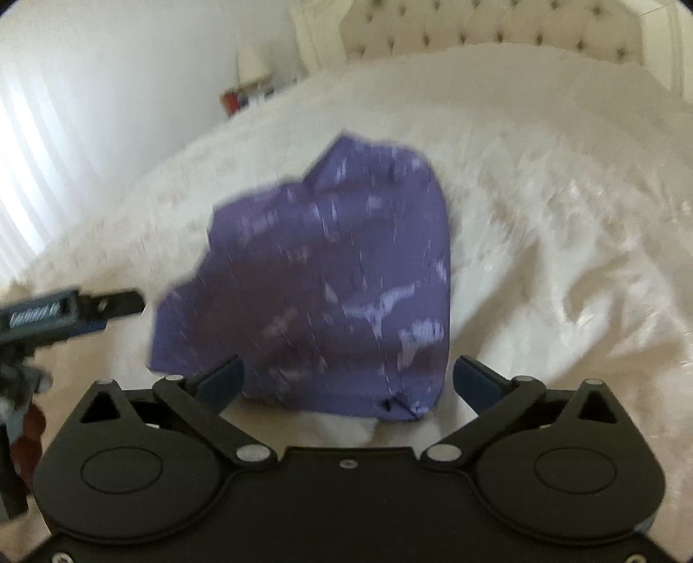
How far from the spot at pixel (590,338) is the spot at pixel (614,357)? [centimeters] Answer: 2.3
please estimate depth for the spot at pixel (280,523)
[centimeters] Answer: 4.2
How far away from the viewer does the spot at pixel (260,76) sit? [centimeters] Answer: 151.3
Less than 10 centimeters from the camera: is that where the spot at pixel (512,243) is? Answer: no
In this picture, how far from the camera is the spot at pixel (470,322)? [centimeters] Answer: 21.6
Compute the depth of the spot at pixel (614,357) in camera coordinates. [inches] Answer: 5.7
